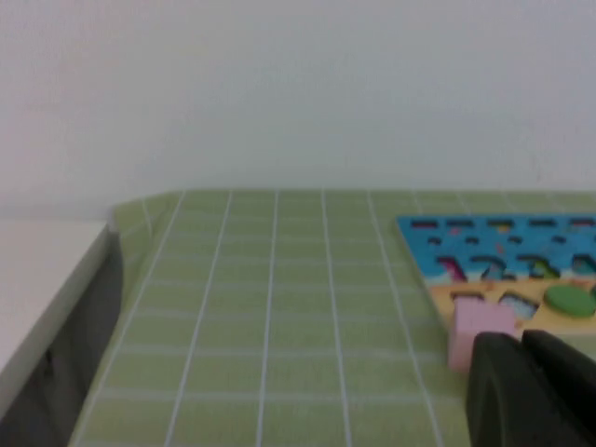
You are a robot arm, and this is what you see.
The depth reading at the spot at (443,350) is 15.1 inches.
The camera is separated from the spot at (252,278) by 18.1 inches.
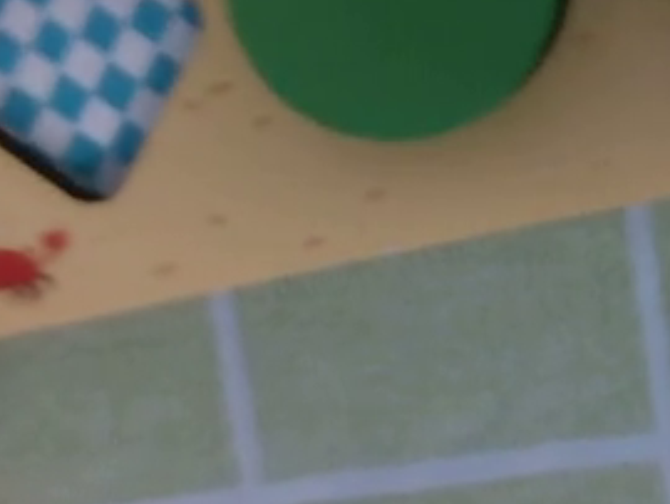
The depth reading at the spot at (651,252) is 6.3 inches.
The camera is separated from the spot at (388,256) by 6.5 inches.
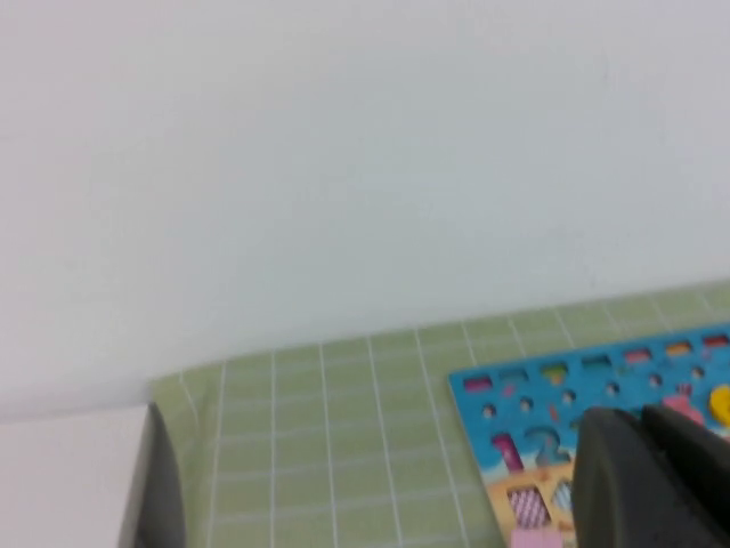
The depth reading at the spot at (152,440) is 27.6 inches.
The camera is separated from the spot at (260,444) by 24.4 inches.
